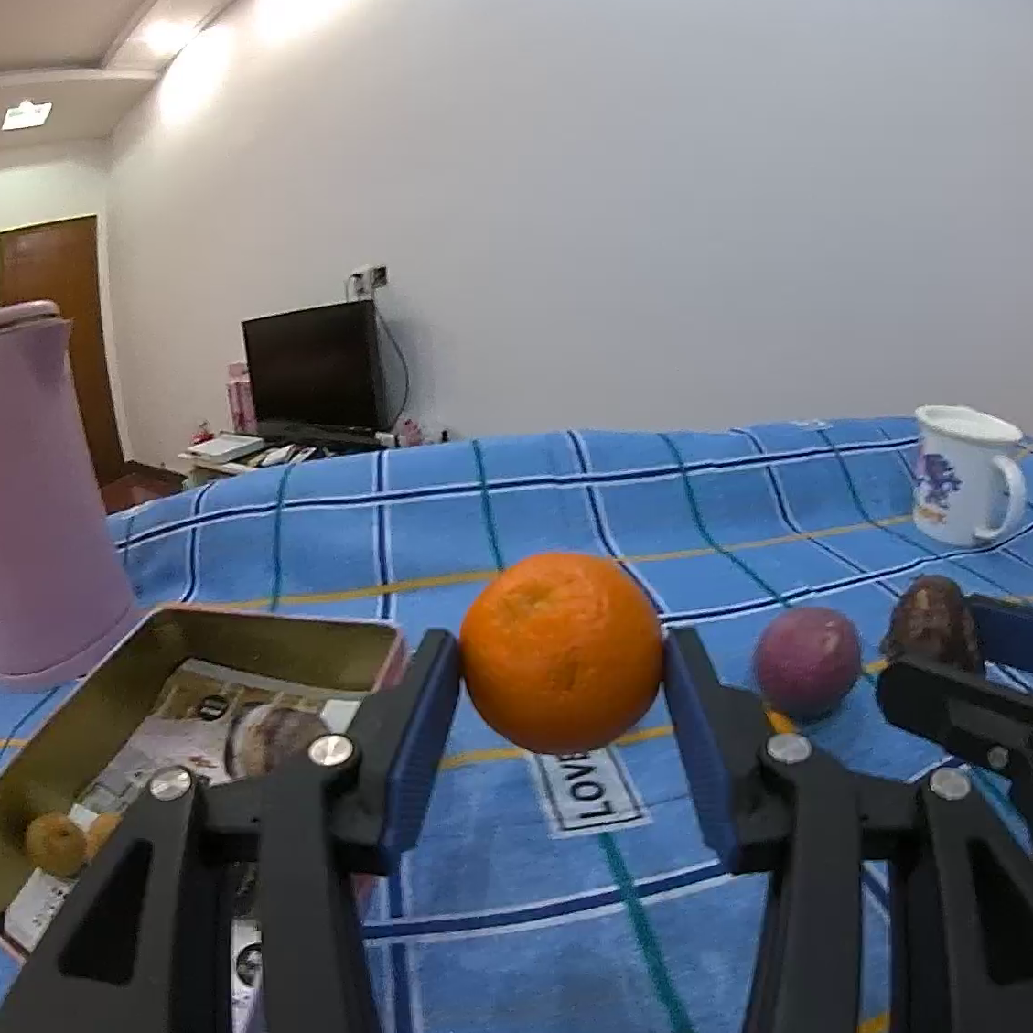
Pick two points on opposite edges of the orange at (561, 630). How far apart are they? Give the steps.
True size ≈ 4.5 cm
Endpoints: (561, 553), (561, 758)
Size in the image = 758 - 553 = 205 px
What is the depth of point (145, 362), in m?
2.759
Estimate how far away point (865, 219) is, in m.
1.053
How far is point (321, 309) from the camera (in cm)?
170.2
